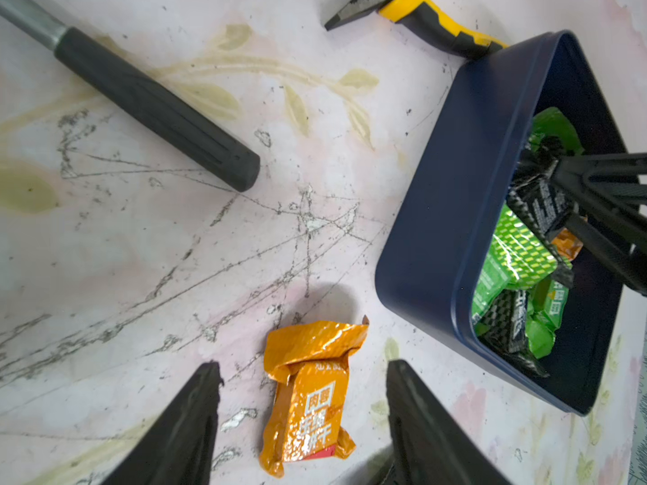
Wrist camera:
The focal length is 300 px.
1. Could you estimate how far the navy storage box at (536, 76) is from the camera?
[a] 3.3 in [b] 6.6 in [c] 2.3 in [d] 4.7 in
b
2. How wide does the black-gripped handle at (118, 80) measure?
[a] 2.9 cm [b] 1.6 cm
b
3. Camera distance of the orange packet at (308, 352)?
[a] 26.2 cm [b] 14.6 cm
b
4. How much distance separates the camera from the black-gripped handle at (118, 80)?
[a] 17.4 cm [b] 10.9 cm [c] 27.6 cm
b
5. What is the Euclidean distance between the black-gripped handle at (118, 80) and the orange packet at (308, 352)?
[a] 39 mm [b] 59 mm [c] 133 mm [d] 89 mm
c
